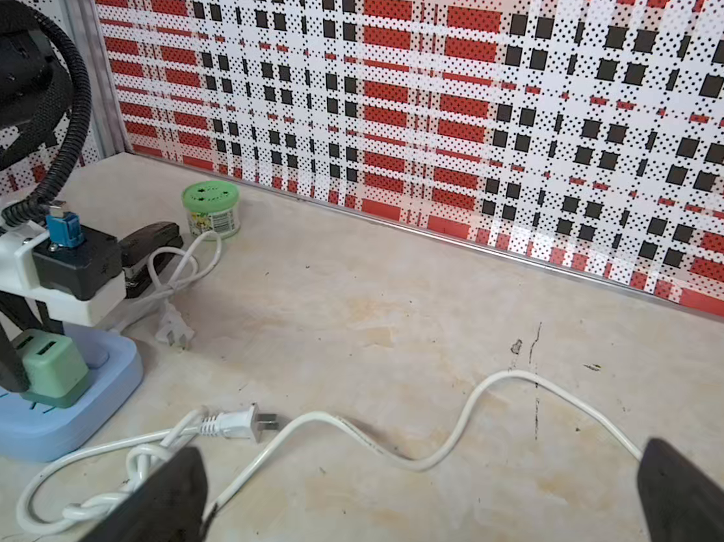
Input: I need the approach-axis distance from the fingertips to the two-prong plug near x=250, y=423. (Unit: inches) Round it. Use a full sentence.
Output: The along-axis distance from the fingertips to the two-prong plug near x=250, y=423 works out to 7 inches.
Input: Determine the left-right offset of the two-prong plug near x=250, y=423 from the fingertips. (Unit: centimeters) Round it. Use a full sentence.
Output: Lining my fingers up with the two-prong plug near x=250, y=423 takes a sideways move of 12 centimeters to the left.
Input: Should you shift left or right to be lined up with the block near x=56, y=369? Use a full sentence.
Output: Relative to my fingers, the block near x=56, y=369 is on my left.
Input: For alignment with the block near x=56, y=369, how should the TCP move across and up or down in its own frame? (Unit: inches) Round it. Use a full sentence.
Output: The alignment correction needed for the block near x=56, y=369 in the gripper frame is 10 inches to the left and 5 inches down.
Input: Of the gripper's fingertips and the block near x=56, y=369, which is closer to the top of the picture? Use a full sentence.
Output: The block near x=56, y=369 is closer to the top edge than the gripper's fingertips.
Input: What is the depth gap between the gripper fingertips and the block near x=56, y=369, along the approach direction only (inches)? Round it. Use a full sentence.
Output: Counting only the direction the gripper points, the block near x=56, y=369 is ahead of the jaw tips by 7 inches.
